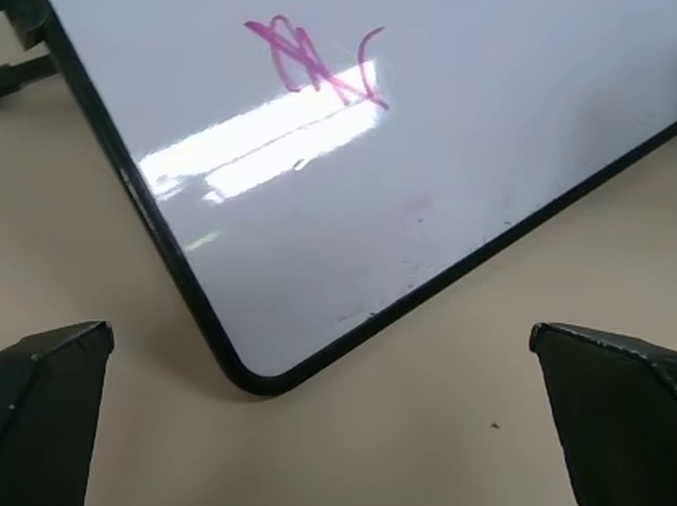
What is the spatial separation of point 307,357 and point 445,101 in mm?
91

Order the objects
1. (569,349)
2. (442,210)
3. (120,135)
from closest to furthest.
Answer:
(569,349) < (120,135) < (442,210)

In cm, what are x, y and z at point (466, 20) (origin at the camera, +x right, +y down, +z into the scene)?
(4.0, -7.3, 20.9)

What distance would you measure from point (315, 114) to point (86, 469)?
4.67 inches

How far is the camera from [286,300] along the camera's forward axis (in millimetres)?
167

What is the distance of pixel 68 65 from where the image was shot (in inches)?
5.85

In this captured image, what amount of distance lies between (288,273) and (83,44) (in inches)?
2.97

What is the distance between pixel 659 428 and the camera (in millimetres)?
75

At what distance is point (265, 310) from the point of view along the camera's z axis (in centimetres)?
16.4

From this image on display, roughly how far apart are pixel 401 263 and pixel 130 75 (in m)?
0.088

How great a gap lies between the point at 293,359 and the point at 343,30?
94 millimetres

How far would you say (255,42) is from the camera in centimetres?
17.1

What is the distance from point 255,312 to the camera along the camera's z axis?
0.162 meters

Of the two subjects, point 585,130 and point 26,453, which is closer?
point 26,453

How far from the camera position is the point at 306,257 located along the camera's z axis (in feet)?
0.561

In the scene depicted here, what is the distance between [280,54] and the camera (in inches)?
6.87

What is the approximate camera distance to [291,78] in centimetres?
17.5

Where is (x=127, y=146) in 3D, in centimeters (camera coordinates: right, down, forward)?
(-5.1, -2.6, 15.2)

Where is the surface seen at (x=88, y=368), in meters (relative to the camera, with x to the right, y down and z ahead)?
(-0.036, 0.017, 0.088)

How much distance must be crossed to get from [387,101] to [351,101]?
0.48 inches

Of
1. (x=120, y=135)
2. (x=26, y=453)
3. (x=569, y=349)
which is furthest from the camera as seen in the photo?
(x=120, y=135)

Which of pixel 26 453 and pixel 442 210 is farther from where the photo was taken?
pixel 442 210

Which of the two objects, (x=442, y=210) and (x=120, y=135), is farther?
(x=442, y=210)
